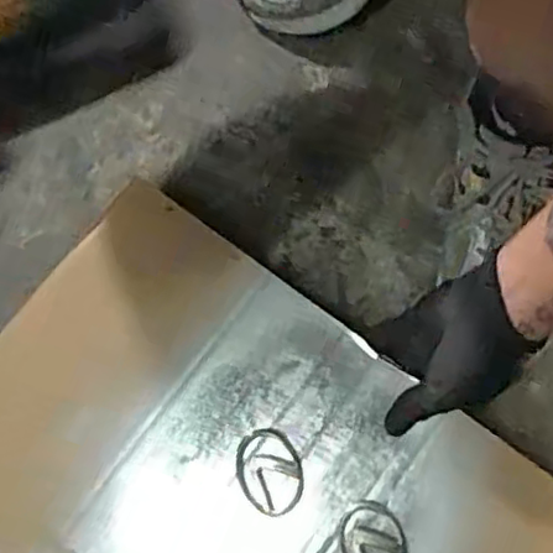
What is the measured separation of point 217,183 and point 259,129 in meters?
0.071

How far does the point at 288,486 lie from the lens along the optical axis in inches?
22.74

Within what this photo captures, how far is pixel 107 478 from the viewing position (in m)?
0.596

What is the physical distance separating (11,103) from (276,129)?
433 millimetres

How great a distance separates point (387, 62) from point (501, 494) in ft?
1.341

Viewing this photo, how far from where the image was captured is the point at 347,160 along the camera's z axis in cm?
69.6

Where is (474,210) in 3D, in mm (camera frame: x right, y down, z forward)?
(157, -52, 595)

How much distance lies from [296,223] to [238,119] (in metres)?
0.122

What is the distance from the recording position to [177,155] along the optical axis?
0.704 m

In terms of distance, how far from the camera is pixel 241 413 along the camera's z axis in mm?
594

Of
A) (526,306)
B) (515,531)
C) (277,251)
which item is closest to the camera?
(526,306)

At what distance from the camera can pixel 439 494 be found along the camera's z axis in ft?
1.848

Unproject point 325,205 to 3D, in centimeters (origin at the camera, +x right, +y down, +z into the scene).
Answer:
(4.5, -6.4, 67.9)

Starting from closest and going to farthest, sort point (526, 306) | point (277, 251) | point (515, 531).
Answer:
point (526, 306)
point (515, 531)
point (277, 251)

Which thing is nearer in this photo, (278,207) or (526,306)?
(526,306)

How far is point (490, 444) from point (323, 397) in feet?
0.428

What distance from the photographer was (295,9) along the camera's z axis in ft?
2.317

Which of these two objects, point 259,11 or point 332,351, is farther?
point 259,11

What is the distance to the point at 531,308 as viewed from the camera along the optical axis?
47.5cm

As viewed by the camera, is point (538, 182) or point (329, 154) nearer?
point (538, 182)

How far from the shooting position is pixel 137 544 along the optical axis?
22.77 inches

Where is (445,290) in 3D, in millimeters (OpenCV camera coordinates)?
(121, 9, 536)

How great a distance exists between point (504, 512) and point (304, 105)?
399 millimetres
